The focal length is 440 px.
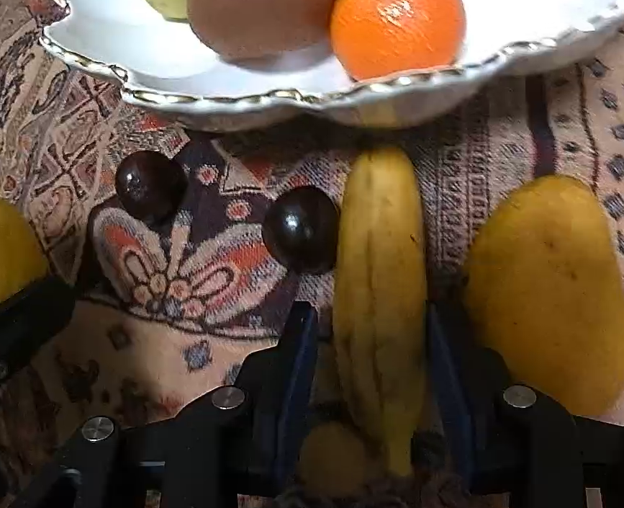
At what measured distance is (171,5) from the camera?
0.17 metres

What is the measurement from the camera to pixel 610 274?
102mm

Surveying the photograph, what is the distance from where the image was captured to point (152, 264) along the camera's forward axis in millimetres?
170

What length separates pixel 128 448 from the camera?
3.02 inches

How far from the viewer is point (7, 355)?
0.334ft

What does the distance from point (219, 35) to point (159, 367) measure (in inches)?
4.93

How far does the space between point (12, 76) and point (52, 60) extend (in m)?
0.04

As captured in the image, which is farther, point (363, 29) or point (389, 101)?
point (363, 29)

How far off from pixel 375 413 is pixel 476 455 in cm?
5.0

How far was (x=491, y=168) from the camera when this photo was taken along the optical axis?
0.15 meters

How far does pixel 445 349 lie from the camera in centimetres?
9.7

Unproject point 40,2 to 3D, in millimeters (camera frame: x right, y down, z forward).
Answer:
(-216, -178, 253)

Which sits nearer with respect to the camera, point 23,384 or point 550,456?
point 550,456

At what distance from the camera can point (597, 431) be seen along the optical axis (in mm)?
69

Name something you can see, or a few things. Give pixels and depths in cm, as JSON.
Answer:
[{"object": "mango", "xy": [550, 290], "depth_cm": 10.3}, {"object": "banana", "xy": [383, 277], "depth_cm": 12.1}]

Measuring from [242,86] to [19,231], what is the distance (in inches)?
3.90

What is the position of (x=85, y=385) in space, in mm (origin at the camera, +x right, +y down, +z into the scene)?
(-96, 57, 164)

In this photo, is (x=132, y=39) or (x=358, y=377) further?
(x=132, y=39)
